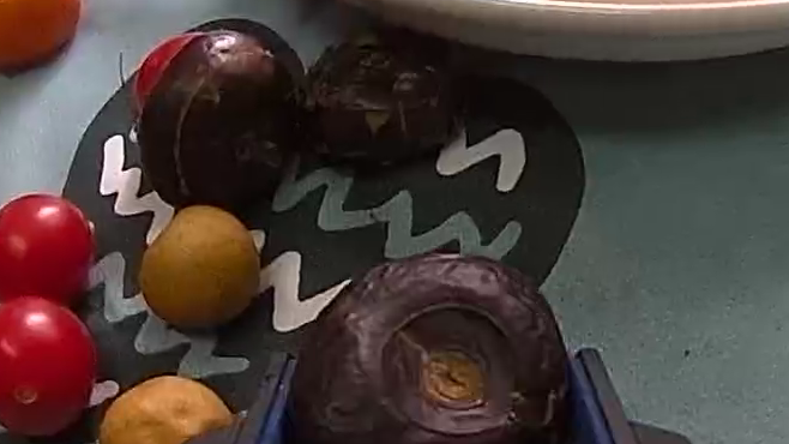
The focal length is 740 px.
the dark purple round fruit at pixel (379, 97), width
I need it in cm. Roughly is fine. 4
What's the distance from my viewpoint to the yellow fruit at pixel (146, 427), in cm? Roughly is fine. 12
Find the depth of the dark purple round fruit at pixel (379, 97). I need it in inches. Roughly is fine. 7
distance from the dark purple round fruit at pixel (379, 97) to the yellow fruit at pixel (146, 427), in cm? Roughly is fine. 9
